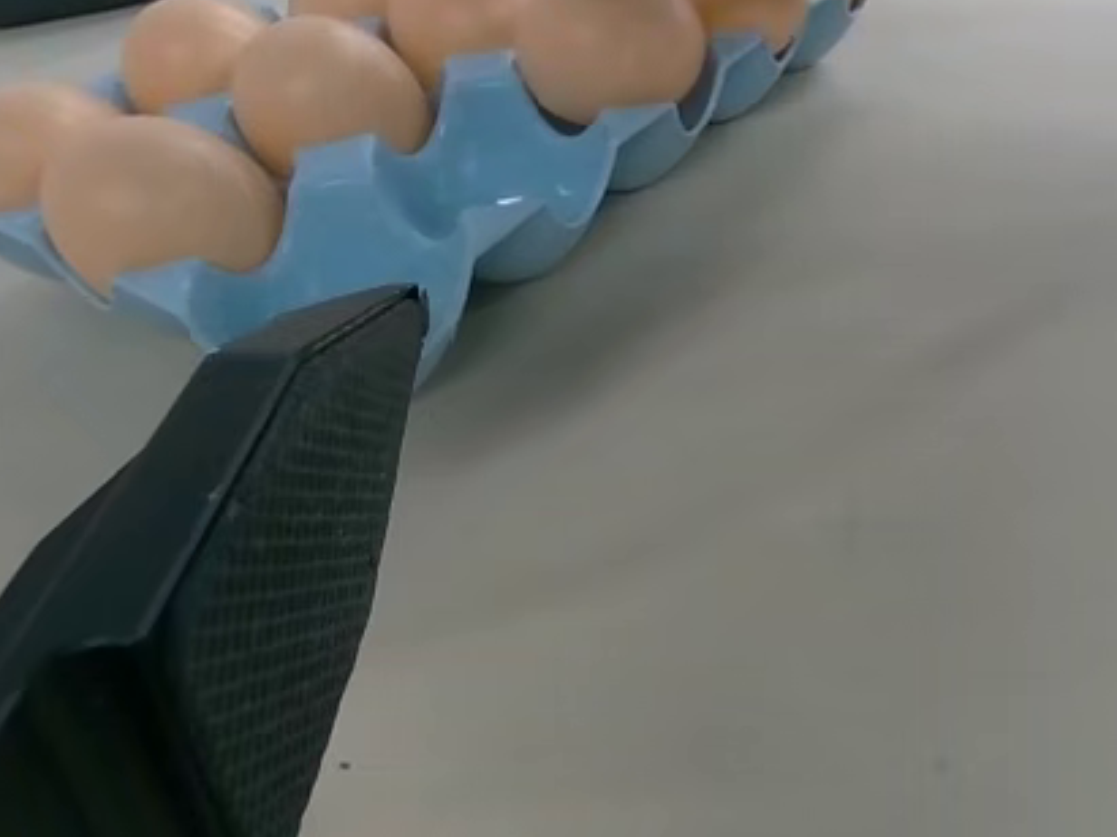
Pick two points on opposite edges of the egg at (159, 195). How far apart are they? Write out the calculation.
Actual size ~ 3.1 cm
Opposite edges: (146, 119), (171, 261)
Size in the image = sqrt((171 - 146)**2 + (261 - 119)**2) = 144 px
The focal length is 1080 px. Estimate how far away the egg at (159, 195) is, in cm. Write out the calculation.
Distance = focal length * actual size / size in the image = 1080 * 3.1 / 144 = 23.2 cm
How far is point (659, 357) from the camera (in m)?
0.245
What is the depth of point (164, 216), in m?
0.216
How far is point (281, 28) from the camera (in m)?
0.237
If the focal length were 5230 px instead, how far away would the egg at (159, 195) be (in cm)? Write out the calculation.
Distance = focal length * actual size / size in the image = 5230 * 3.1 / 144 = 112.6 cm
